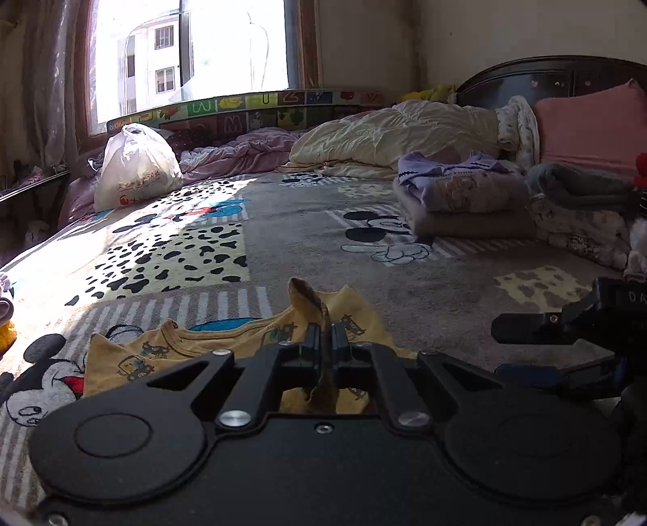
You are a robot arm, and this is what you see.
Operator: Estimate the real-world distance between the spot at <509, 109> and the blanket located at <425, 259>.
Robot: 984 millimetres
